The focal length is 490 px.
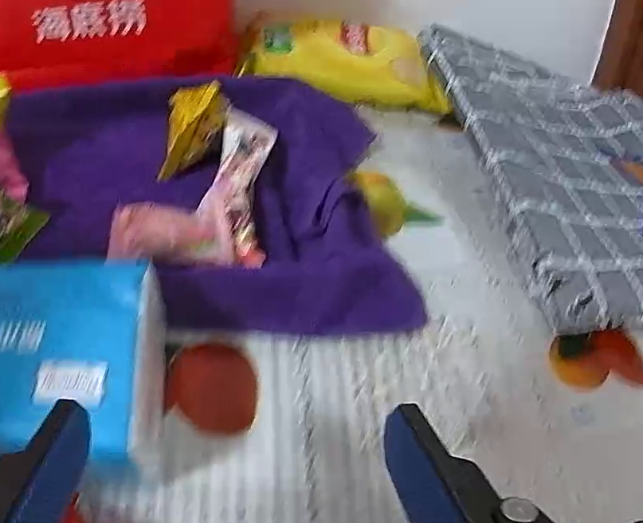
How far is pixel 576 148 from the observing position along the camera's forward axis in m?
0.388

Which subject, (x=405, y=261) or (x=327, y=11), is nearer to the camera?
(x=405, y=261)

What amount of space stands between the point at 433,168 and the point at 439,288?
0.385ft

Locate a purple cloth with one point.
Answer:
(97, 154)

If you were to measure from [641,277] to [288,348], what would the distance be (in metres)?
0.233

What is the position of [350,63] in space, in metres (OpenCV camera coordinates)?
(0.029, -0.169, 0.397)

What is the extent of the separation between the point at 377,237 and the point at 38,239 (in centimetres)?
20.7

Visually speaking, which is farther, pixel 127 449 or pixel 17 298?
pixel 17 298

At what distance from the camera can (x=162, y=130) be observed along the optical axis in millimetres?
349

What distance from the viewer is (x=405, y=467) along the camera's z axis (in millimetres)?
100

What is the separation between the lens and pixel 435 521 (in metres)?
0.081

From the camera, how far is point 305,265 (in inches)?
9.18

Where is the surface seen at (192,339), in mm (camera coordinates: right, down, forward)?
(-64, 39, 239)

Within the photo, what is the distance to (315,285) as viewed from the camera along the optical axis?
23.4cm

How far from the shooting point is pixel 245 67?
1.243 ft

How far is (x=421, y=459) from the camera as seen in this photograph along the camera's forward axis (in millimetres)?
93

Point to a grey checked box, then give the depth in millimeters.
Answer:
[599,186], 351 millimeters

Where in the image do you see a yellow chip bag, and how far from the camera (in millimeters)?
[336, 57], 396 millimeters

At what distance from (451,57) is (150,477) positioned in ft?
1.256

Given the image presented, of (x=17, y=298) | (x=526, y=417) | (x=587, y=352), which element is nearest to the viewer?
(x=17, y=298)
